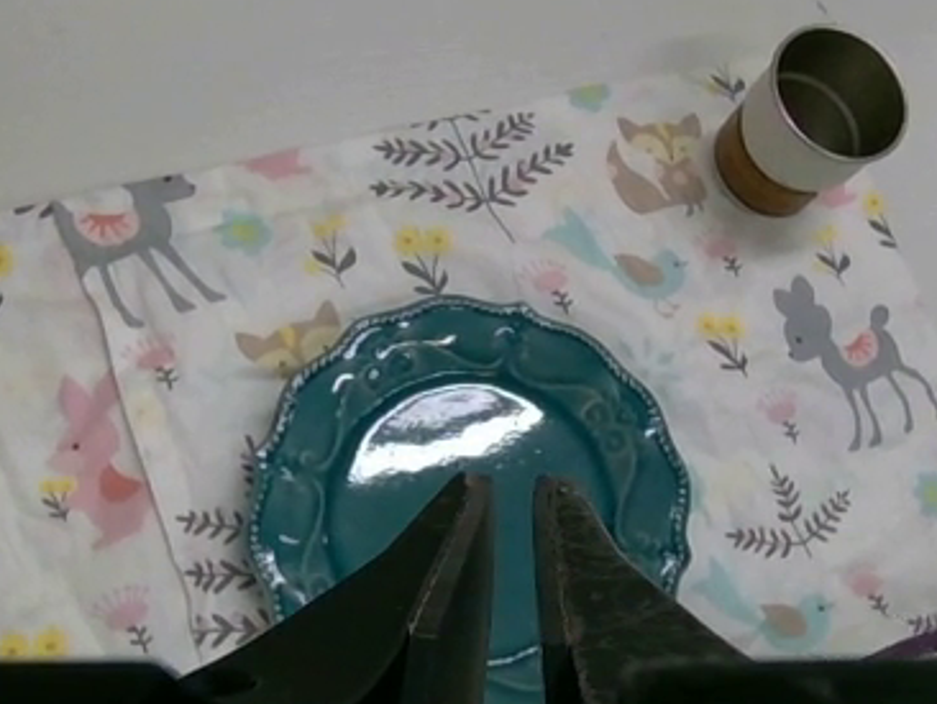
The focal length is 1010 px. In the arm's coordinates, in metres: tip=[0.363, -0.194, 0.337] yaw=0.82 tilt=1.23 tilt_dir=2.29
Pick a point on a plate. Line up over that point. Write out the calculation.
Plate: pixel (392, 503)
Spot straight below the gripper: (342, 642)
Offset right in the image ≈ 0.019 m
Offset up in the image ≈ 0.062 m
Image right, in the arm's axes = (cos(yaw), sin(yaw)) = (cos(0.82), sin(0.82)) = (0.682, 0.731)
Image up, in the arm's axes = (-sin(yaw), cos(yaw)) = (-0.731, 0.682)
Move = offset right × image right + offset up × image up = 0.019 × (0.682, 0.731) + 0.062 × (-0.731, 0.682) = (-0.032, 0.056) m
Goal = tip + move = (0.363, -0.194) + (-0.032, 0.056) = (0.331, -0.138) m
Distance to move = √((-0.032)² + 0.056²) = 0.064 m
Lined up before the move (within 0.02 m)? 0.064 ≥ 0.02, so no
